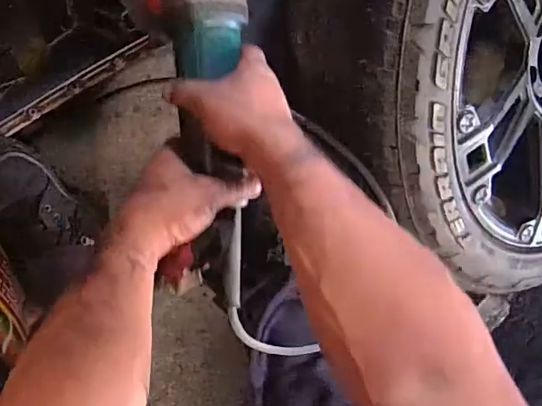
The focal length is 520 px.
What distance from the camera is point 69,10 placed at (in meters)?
0.591

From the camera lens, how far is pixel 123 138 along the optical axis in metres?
0.712

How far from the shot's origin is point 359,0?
49.9 cm

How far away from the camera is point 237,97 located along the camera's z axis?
0.422m

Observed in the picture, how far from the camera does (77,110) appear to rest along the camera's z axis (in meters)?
0.673

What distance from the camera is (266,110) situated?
0.415 m

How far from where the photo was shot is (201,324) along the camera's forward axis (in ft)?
3.170

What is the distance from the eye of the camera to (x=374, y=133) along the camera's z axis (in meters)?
0.538

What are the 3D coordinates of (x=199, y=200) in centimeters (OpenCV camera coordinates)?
(-5.9, -0.2, 43.1)

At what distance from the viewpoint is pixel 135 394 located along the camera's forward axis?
0.330 meters
